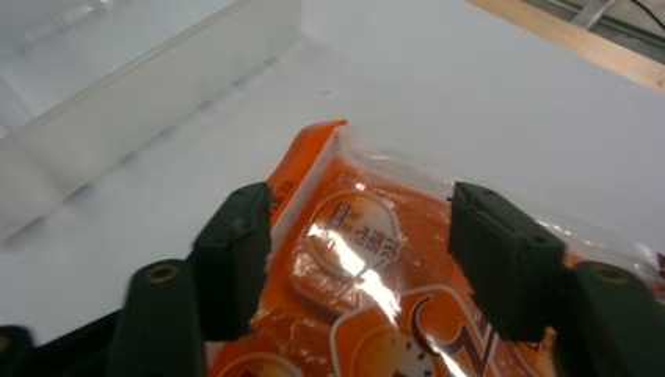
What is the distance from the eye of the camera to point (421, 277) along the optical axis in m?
0.129

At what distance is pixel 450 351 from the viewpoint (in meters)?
0.130

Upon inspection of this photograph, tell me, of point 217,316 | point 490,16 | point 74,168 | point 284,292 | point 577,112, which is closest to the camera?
point 217,316

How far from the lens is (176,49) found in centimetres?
15.1

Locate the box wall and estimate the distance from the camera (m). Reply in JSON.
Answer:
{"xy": [148, 102], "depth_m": 0.159}

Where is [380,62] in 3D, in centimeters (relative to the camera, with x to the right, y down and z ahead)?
(3.0, -7.8, 21.1)

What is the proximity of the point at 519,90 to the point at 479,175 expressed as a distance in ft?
0.226

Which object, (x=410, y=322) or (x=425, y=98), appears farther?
(x=425, y=98)

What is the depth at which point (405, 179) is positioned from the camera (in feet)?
0.554

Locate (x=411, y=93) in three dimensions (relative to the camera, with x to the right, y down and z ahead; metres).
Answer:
(0.047, -0.055, 0.200)

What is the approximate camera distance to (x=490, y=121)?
0.624 feet

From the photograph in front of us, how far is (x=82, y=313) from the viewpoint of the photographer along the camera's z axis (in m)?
0.142

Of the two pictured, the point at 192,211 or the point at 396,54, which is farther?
the point at 396,54

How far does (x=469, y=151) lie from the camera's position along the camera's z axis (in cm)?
18.1

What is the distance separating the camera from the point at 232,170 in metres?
0.174

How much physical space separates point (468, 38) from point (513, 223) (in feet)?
0.616

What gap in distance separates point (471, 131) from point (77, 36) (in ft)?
0.832

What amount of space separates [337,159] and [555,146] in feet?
0.388
